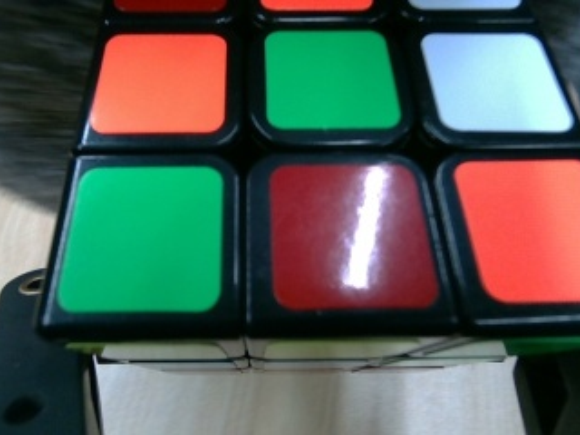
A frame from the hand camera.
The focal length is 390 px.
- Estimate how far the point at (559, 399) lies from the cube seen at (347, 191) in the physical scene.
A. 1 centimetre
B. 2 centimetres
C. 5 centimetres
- C.
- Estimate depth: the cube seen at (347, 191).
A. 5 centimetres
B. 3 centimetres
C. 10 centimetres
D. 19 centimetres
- A.
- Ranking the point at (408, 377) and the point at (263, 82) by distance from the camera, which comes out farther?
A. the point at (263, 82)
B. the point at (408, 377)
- B.
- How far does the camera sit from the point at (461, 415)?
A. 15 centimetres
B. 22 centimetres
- A.
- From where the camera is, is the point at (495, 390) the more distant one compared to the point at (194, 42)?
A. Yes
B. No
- A.
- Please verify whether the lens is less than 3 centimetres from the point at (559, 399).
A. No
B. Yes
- A.
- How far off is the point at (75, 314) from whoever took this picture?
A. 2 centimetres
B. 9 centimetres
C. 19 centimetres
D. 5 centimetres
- D.
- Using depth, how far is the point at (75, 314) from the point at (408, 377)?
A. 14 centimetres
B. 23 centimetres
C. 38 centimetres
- A.
